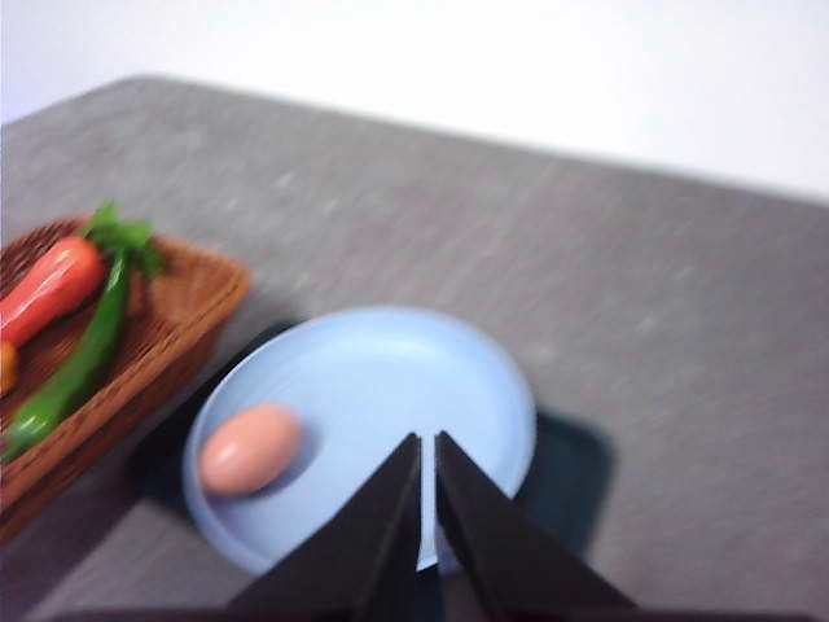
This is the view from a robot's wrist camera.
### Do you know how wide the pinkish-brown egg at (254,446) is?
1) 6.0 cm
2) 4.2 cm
2

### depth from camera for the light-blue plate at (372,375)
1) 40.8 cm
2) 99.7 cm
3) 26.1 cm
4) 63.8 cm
1

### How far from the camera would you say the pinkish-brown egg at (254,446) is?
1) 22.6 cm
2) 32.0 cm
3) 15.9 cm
2

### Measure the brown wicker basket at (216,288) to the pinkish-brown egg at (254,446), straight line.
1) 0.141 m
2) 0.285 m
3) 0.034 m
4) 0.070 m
1

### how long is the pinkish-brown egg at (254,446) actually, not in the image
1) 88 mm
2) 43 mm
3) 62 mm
3

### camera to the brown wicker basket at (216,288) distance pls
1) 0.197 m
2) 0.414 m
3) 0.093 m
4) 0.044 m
2

